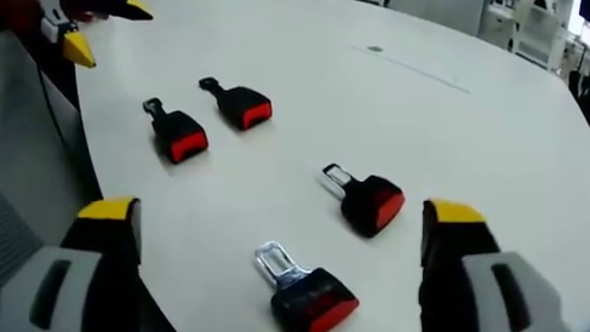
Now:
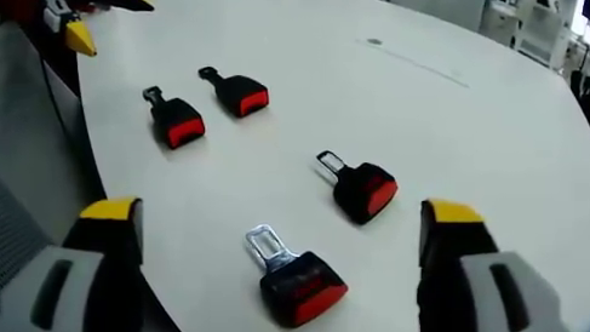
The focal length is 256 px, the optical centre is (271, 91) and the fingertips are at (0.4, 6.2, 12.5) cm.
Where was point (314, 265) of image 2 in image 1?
[325, 282]
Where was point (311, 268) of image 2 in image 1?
[323, 284]
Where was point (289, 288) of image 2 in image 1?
[301, 306]
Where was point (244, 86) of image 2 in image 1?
[246, 98]
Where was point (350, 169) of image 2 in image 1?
[357, 182]
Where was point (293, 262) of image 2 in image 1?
[304, 278]
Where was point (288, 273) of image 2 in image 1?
[300, 290]
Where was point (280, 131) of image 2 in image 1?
[283, 143]
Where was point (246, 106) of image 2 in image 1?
[249, 118]
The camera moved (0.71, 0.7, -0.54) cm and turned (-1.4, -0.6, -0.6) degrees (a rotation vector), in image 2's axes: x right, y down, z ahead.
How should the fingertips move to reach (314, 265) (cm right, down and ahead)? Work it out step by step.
In image 1: (325, 282)
Lens distortion: too large to triangulate
Depth by eye: about 14.7 cm
Right of the camera: about 3.0 cm
Down from the camera: about 12.2 cm
Offset = (right, down, depth) - fingertips = (3.0, 12.2, 14.7) - (0.4, 6.2, 12.5) = (2.6, 6.0, 2.2) cm
Between the fingers? no
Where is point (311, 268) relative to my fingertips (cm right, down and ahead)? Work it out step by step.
In image 1: (323, 284)
Lens distortion: too large to triangulate
Depth by eye: about 14.5 cm
Right of the camera: about 2.8 cm
Down from the camera: about 12.3 cm
Offset = (right, down, depth) - fingertips = (2.8, 12.3, 14.5) - (0.4, 6.2, 12.5) = (2.4, 6.1, 2.0) cm
Between the fingers? no
